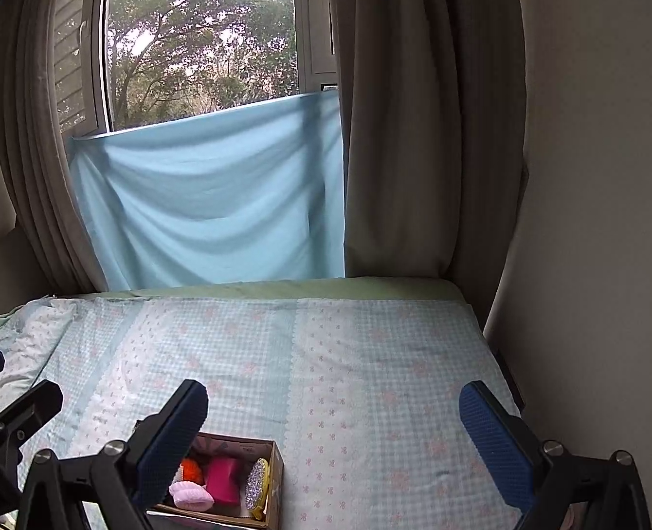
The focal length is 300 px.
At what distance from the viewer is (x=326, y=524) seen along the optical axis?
38.5 cm

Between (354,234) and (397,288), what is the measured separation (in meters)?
0.228

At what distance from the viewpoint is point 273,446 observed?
1.474 feet

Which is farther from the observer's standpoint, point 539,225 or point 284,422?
point 539,225

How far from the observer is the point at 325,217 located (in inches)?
46.29

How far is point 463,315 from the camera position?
0.828 metres

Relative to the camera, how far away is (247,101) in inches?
37.82

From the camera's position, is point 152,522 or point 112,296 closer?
point 152,522

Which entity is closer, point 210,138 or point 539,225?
point 539,225

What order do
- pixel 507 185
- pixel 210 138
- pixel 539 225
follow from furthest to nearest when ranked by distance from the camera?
pixel 210 138
pixel 507 185
pixel 539 225

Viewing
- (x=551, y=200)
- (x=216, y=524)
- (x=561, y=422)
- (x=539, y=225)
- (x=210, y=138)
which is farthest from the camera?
(x=210, y=138)

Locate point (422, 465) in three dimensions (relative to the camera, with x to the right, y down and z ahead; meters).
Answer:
(0.192, 0.392, 0.471)

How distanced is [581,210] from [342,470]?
2.611 ft

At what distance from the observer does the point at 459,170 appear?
0.823 metres

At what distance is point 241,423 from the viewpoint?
1.926 ft

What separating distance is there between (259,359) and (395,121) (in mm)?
751

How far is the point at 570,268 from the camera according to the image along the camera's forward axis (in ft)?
1.857

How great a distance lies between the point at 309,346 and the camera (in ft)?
2.551

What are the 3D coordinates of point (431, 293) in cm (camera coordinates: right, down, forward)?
(34.9, 9.1, 94.0)

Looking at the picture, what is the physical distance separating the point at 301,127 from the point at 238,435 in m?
0.974

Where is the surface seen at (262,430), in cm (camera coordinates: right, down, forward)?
(-14.2, 35.8, 57.1)

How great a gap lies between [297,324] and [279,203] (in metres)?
0.514

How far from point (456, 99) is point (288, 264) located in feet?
3.030
